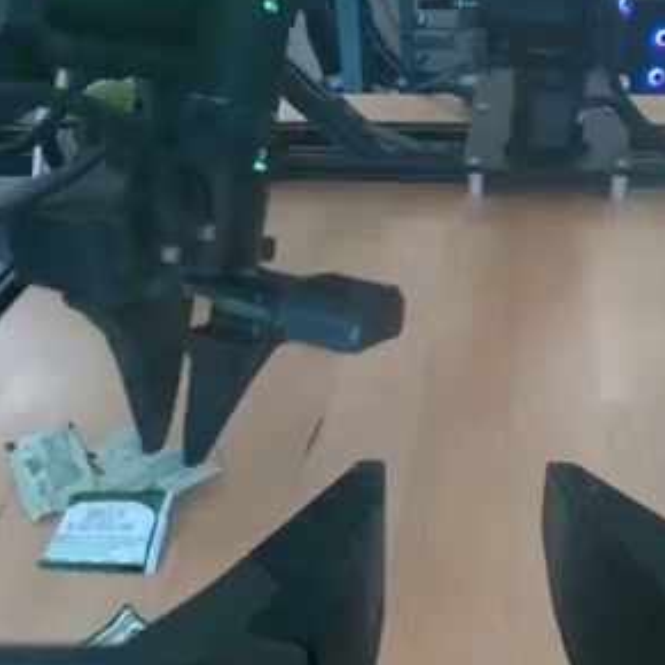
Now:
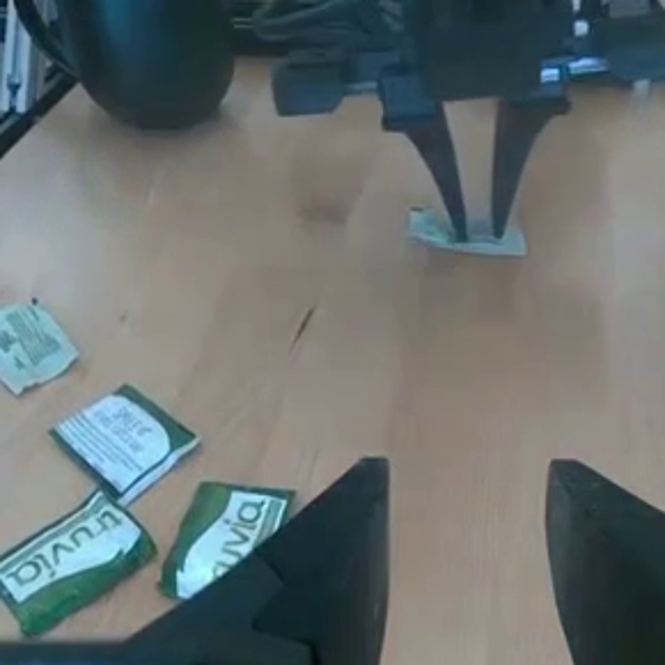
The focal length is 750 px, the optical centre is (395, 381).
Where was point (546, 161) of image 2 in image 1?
[534, 270]
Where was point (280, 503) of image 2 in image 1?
hidden
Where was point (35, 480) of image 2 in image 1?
[66, 598]
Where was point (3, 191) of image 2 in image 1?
[30, 318]
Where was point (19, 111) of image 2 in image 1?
hidden
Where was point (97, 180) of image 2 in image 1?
hidden
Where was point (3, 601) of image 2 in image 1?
out of view
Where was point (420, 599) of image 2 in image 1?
out of view
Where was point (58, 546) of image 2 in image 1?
hidden
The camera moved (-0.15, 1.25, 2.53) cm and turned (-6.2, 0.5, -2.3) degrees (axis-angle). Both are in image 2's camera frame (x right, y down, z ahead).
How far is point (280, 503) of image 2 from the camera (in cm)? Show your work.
Match in image 1: hidden, so can't triangulate
Depth ≈ 28.2 cm
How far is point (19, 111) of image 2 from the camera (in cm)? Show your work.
Match in image 1: hidden, so can't triangulate
Depth ≈ 50.2 cm
